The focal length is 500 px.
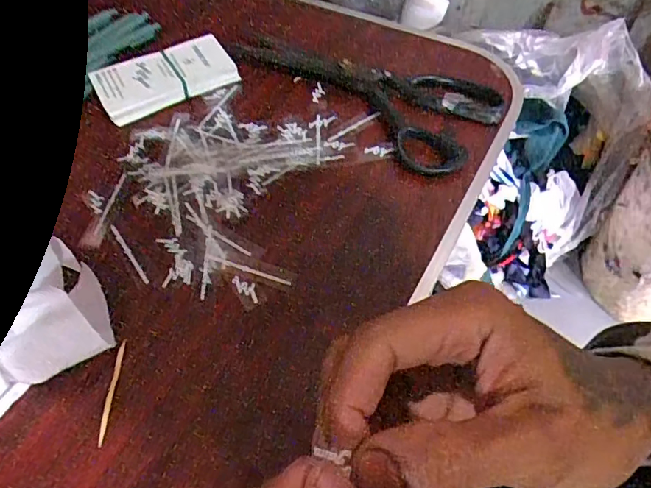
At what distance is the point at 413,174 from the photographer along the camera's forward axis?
1.182 ft

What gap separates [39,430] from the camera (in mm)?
264

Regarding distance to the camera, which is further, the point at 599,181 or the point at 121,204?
the point at 599,181

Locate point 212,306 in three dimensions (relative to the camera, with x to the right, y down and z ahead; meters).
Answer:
(-0.069, 0.038, 0.308)

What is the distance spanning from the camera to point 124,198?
355 mm

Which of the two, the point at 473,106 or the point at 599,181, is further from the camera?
the point at 599,181

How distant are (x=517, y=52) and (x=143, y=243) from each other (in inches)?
34.70

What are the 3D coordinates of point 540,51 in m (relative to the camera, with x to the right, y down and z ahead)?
(0.388, -0.348, 0.914)

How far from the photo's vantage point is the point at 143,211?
0.349 meters

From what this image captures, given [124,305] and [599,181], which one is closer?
[124,305]

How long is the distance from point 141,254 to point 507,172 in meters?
0.775

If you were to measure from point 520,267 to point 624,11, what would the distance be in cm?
71.4

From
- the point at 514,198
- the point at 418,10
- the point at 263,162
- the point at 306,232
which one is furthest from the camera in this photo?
the point at 418,10

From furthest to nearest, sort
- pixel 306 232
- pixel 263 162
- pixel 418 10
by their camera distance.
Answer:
pixel 418 10
pixel 263 162
pixel 306 232

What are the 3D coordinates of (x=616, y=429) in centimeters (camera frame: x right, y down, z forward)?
(10.2, 6.5, 17.8)

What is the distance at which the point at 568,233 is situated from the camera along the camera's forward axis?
3.267 ft

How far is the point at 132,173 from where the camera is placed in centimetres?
36.7

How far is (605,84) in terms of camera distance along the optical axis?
2.844ft

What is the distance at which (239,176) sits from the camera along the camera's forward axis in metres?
0.365

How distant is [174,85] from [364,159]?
6.59 inches

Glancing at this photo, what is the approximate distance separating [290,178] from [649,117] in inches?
33.83

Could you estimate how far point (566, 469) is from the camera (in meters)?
0.168

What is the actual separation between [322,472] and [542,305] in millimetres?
1018
